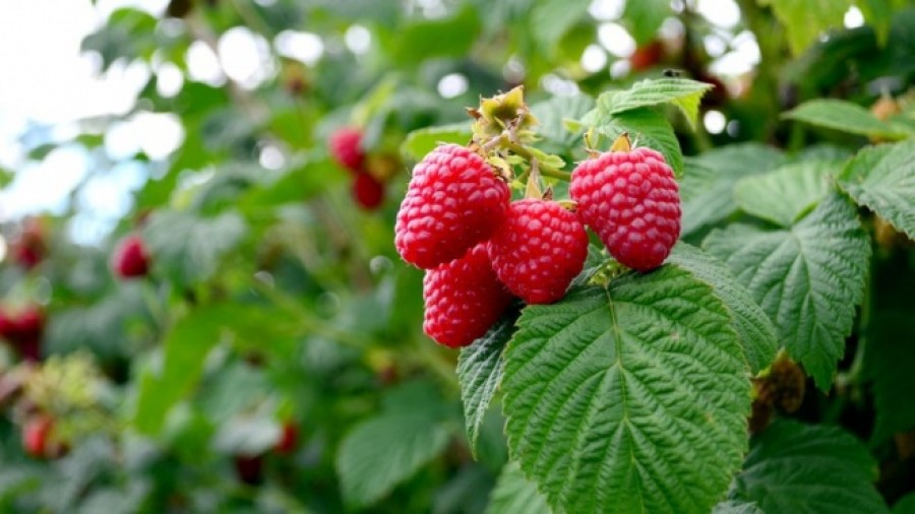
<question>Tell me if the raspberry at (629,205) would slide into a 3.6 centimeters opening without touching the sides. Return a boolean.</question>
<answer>True</answer>
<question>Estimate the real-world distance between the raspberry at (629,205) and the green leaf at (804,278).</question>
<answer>Somewhere around 5.5 centimeters.</answer>
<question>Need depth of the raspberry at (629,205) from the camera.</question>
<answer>I'd estimate 24.0 centimeters.</answer>
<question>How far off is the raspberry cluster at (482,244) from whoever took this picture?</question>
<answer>About 26.2 centimeters.</answer>
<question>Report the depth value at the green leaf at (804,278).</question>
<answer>It's about 27.3 centimeters away.</answer>
